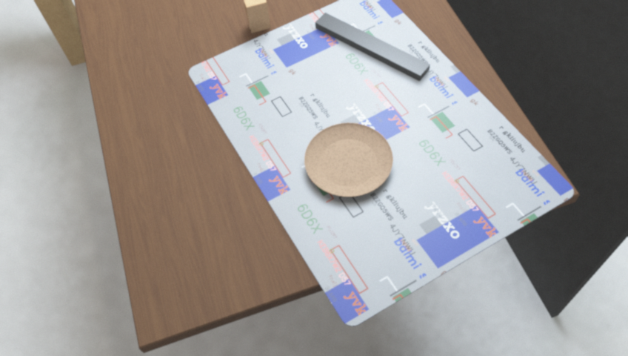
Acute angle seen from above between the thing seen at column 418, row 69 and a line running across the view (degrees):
38 deg
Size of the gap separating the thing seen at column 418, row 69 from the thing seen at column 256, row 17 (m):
0.09 m
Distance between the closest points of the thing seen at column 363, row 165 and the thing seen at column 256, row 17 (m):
0.28 m
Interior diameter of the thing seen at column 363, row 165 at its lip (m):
0.15 m
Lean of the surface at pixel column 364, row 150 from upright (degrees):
90 deg
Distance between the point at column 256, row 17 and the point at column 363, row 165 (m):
0.38 m
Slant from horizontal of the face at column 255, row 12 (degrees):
90 deg
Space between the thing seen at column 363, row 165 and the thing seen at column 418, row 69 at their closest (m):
0.15 m
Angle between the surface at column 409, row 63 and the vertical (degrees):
90 deg
